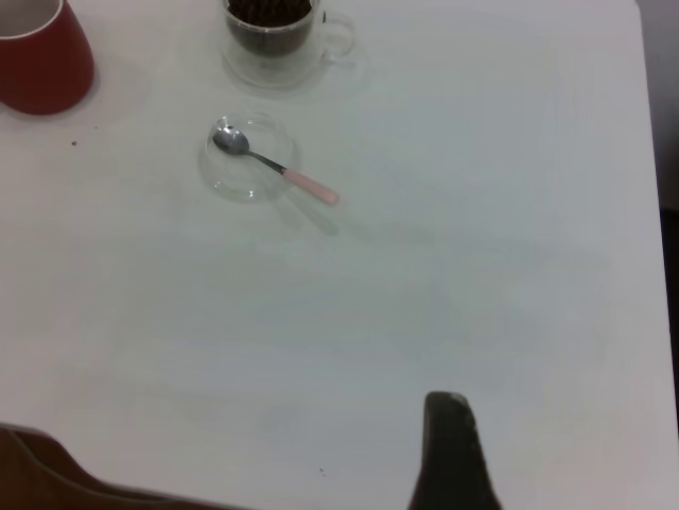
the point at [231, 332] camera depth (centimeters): 47.9
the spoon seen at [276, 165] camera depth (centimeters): 55.1
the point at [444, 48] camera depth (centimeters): 63.0
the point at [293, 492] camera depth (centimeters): 42.8
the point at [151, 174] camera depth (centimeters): 54.0
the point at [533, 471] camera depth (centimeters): 44.4
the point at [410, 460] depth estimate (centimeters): 44.2
